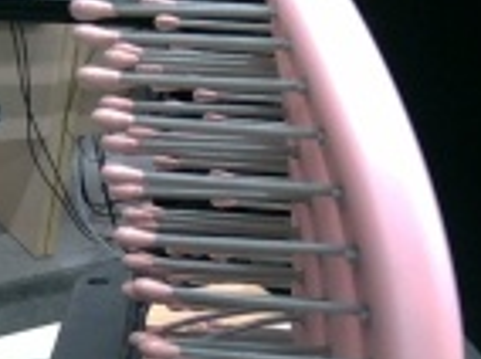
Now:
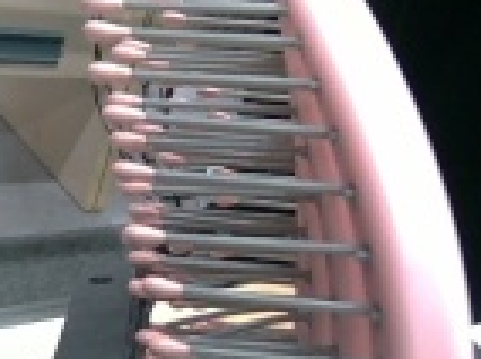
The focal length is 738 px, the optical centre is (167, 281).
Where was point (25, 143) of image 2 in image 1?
out of view
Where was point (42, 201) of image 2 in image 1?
out of view
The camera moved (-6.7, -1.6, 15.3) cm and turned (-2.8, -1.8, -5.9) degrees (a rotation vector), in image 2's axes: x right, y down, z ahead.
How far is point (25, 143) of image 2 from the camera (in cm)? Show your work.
Same point in image 1: out of view, so can't triangulate
Depth by eye ≈ 190.4 cm
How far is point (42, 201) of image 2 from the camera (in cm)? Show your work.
Same point in image 1: out of view, so can't triangulate
Depth by eye ≈ 170.9 cm
